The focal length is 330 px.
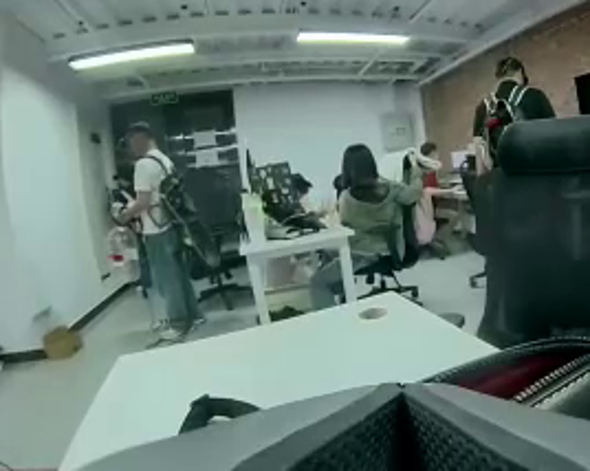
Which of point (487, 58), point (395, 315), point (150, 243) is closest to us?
point (395, 315)

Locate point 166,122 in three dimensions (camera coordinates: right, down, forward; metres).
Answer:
(-1.831, -1.537, 4.590)

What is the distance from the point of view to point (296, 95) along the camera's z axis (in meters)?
4.539

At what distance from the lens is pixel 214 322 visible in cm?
289.9

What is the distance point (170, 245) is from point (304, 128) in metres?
2.739

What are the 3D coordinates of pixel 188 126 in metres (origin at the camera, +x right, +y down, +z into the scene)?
(-1.525, -1.489, 4.637)

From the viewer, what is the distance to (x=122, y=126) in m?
4.562

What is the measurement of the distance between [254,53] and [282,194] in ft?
9.229

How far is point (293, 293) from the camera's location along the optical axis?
8.897 ft

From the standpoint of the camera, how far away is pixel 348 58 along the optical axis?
3.881 metres

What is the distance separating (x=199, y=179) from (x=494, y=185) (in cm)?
443.2

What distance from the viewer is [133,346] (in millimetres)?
2743

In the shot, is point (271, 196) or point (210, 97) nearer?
point (271, 196)

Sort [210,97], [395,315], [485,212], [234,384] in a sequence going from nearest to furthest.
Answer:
[234,384] < [395,315] < [485,212] < [210,97]

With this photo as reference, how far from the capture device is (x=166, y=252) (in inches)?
104.98

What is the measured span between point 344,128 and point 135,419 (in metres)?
4.697

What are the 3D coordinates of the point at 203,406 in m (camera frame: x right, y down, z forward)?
(-0.114, 0.198, 0.381)

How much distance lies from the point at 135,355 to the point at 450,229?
12.698 ft

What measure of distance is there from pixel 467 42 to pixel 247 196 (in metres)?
3.557

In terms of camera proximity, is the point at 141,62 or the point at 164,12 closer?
the point at 164,12

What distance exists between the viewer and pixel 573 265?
2.262 feet

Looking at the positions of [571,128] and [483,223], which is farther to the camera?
[483,223]

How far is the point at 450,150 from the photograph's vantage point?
4.253 m
